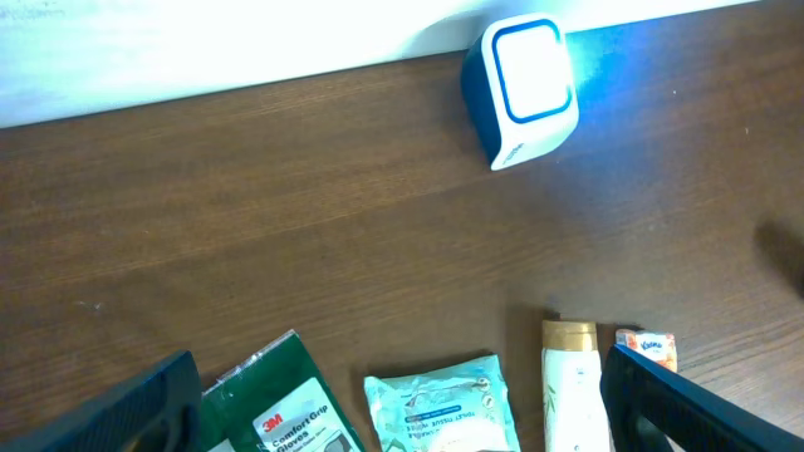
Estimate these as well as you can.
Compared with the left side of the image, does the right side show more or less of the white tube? more
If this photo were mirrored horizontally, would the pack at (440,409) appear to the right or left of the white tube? right
